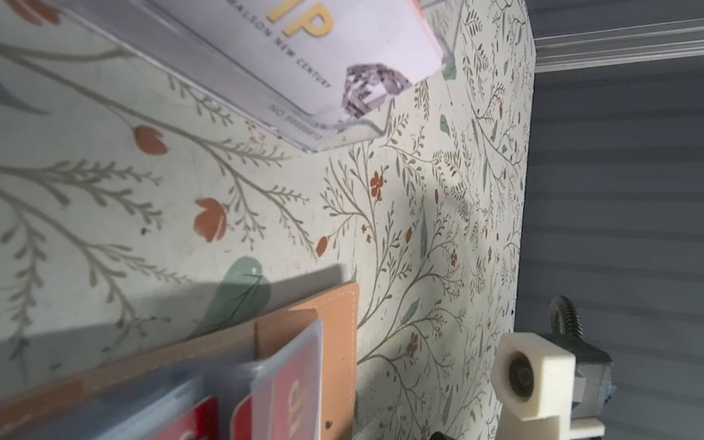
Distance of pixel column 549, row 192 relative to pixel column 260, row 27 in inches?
It comes to 25.4 in.
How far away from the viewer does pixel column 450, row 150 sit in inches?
I'd estimate 11.5 in.
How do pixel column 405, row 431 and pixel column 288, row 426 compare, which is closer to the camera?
Should be pixel column 288, row 426.
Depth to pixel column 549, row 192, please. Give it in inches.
About 25.0 in.
